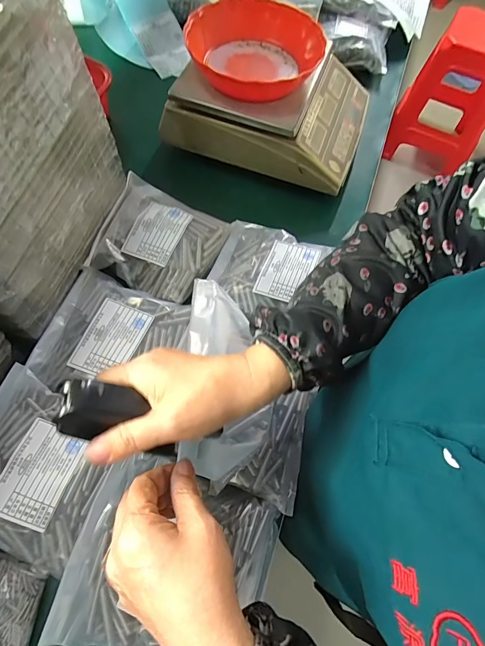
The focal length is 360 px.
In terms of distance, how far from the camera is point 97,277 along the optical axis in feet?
1.709

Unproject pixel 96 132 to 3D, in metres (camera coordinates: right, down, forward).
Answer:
(-0.185, -0.238, 0.462)

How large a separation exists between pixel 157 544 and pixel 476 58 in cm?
229.0

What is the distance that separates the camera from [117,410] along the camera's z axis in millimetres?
215

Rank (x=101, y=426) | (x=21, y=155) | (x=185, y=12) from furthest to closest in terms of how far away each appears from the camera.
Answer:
(x=185, y=12)
(x=21, y=155)
(x=101, y=426)

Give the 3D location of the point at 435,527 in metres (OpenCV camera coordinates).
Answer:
(0.093, 0.099, 0.174)

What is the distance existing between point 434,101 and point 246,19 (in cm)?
192.6

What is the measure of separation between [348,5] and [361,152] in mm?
374

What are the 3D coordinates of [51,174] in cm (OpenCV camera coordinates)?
(-21.4, -16.6, 40.9)

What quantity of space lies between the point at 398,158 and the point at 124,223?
1919mm

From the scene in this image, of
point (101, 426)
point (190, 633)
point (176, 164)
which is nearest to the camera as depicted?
point (190, 633)

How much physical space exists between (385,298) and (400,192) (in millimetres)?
1989

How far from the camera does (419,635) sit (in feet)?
0.583

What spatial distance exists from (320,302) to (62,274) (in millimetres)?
378

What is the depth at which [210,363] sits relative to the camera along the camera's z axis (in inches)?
9.10

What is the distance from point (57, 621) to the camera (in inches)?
13.21

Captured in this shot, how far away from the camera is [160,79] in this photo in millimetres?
796

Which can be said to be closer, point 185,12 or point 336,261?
point 336,261

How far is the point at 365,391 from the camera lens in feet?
0.868

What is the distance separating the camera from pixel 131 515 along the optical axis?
205 millimetres

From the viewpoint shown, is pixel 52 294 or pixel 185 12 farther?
pixel 185 12

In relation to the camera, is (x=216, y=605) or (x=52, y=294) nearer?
(x=216, y=605)

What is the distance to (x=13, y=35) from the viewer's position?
31.4cm
